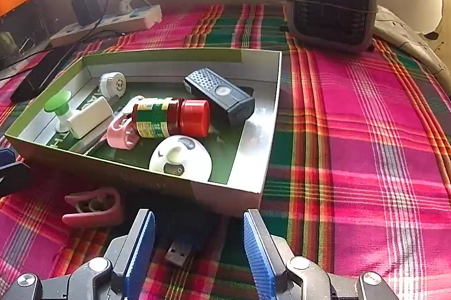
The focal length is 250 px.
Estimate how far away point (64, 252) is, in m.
0.15
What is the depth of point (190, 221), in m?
0.14
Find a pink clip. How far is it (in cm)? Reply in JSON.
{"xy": [121, 132], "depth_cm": 18.8}
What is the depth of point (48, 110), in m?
0.21
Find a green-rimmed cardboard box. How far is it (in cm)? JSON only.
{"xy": [239, 152], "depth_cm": 18.3}
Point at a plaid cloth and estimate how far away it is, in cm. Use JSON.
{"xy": [377, 181], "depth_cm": 14.6}
